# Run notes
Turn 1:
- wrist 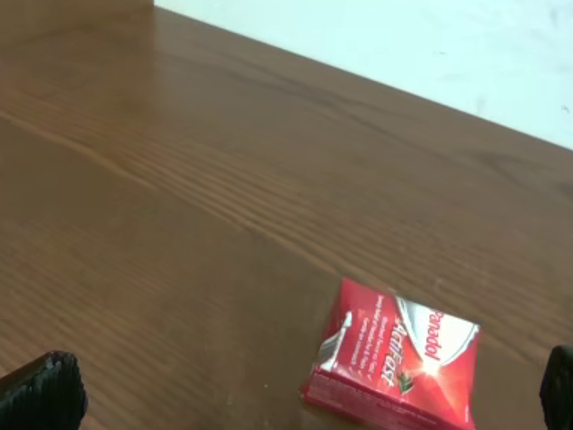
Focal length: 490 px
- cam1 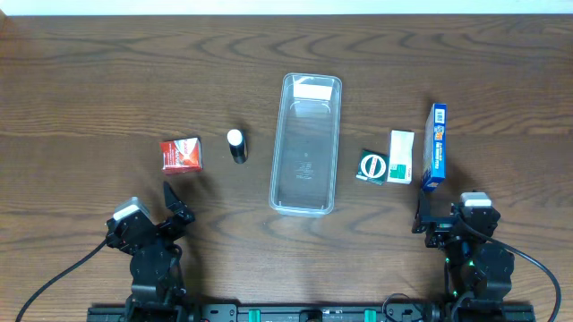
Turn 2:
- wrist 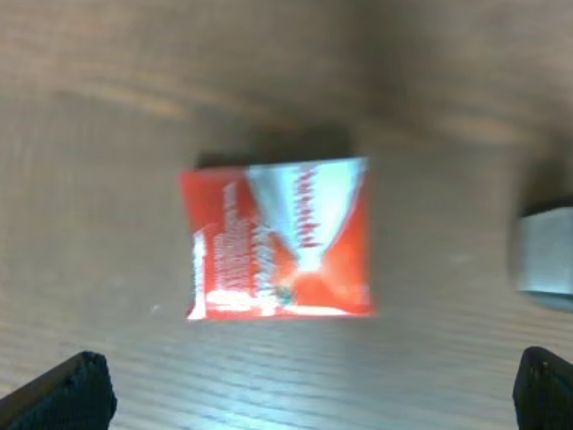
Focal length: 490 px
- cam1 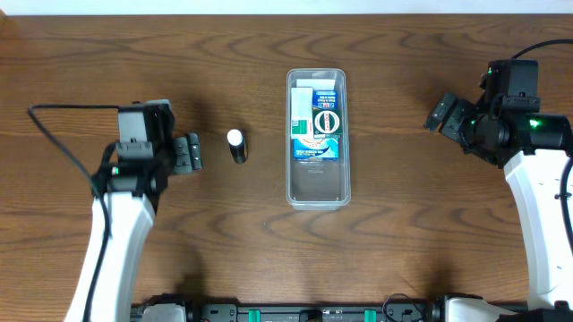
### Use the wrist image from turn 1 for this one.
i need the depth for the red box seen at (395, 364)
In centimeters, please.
It's about 25.1 cm away.

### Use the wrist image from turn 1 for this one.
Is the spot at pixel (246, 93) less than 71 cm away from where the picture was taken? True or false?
true

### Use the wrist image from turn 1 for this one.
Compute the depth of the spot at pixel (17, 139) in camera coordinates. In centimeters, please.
Approximately 41.5 cm.

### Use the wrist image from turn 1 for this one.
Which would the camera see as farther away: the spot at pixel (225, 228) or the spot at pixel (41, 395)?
The spot at pixel (225, 228), I'd say.

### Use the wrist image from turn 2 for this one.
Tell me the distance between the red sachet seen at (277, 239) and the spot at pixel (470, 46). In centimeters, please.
Straight line: 15.1 cm.

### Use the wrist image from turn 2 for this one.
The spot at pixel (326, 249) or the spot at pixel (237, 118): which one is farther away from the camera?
I'd go with the spot at pixel (237, 118).

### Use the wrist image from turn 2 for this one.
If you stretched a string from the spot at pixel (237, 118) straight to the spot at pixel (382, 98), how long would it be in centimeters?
Best guess: 7.8 cm.

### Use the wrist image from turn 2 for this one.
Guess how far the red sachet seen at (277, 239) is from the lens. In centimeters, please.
It's roughly 21.6 cm from the lens.

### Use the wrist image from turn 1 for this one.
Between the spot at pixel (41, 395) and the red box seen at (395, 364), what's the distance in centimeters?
I'd say 19.9 cm.

